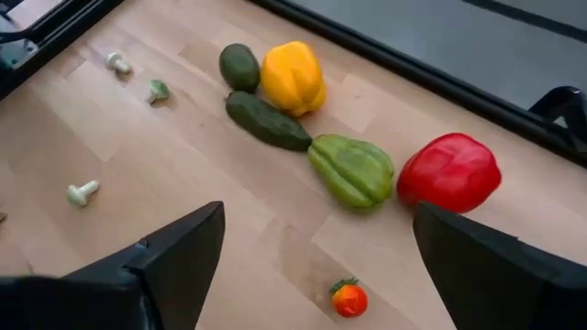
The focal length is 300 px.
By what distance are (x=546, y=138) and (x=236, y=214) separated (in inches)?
14.34

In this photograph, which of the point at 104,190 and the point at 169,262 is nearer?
the point at 169,262

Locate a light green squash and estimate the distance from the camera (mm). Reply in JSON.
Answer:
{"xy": [353, 169], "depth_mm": 298}

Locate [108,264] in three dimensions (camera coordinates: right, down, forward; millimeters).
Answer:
(-38, 21, 61)

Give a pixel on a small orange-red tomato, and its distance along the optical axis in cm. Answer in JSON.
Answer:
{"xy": [348, 300], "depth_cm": 27.6}

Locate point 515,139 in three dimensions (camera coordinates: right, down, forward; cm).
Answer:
(25.9, -2.9, 34.4)

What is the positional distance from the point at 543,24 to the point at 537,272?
188.1 cm

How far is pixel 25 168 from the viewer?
42.7cm

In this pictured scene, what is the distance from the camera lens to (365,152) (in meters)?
0.306

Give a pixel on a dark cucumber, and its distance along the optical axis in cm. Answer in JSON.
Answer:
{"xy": [267, 119], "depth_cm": 36.6}

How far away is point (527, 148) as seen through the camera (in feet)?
1.109

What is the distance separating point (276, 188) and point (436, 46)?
1426mm

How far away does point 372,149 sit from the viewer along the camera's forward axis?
12.26 inches

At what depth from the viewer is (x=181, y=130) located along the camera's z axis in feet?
1.360

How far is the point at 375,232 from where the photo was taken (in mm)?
326

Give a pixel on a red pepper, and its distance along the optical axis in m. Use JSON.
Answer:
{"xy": [448, 172], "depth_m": 0.274}

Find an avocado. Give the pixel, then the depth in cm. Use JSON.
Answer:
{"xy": [239, 67], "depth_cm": 38.7}

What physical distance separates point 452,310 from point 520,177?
0.316m

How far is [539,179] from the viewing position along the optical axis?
1.061ft

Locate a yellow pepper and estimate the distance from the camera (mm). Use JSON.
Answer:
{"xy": [293, 77], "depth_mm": 341}

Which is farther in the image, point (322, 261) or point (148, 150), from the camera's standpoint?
point (148, 150)

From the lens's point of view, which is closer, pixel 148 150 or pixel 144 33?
pixel 148 150

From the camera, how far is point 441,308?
290mm
